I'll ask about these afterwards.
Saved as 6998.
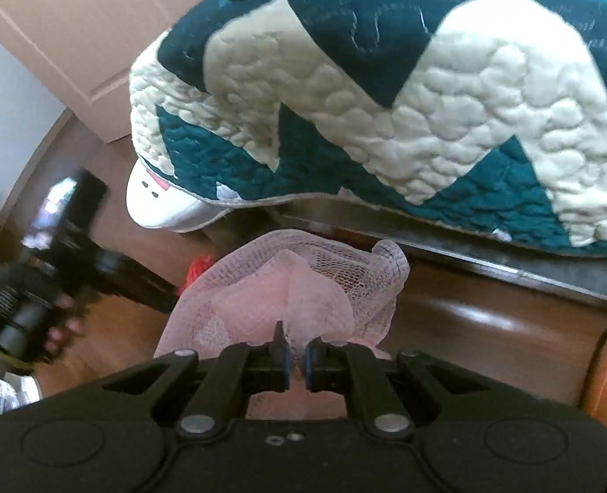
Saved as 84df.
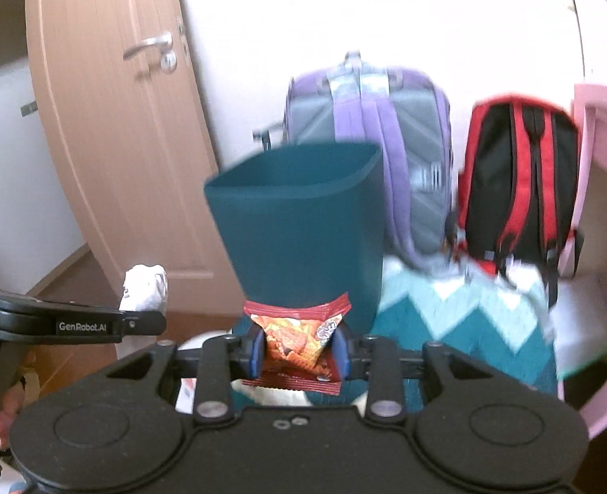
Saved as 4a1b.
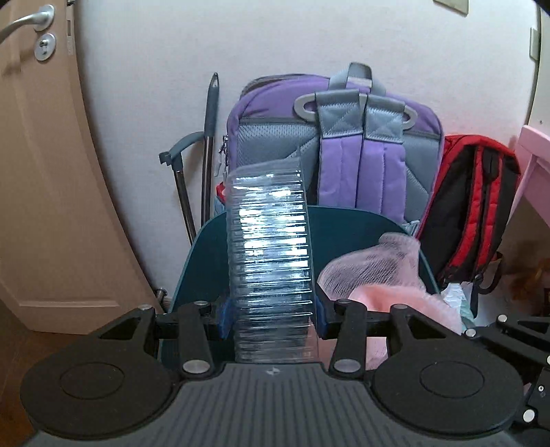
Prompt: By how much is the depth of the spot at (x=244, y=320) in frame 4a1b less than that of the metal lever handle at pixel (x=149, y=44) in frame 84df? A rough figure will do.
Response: 42 cm

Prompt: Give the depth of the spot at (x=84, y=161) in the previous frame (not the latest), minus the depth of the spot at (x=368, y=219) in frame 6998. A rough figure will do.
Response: 44 cm

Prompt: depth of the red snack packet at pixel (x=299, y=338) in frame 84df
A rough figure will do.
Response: About 12 cm

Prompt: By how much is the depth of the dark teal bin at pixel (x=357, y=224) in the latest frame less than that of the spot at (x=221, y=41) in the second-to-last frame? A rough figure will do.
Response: 36 cm

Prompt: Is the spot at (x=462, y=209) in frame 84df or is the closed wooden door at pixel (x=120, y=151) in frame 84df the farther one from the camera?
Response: The closed wooden door at pixel (x=120, y=151) in frame 84df

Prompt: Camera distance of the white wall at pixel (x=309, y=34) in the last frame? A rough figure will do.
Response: About 34 cm

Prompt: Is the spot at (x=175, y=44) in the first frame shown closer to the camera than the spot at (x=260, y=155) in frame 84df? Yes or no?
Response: Yes

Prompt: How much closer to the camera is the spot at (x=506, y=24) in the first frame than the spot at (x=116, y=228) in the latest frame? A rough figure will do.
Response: 41 cm

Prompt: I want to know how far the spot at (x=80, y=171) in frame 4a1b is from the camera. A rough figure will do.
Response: About 40 cm

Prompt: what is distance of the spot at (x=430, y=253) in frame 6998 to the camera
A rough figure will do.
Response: About 37 cm

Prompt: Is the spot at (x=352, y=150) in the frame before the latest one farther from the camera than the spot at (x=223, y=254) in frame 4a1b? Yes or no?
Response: Yes

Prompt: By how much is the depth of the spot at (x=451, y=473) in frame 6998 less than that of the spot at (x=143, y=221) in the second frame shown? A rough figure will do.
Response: 90 cm

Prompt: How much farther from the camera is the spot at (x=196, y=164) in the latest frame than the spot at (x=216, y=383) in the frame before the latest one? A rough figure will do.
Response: 42 cm

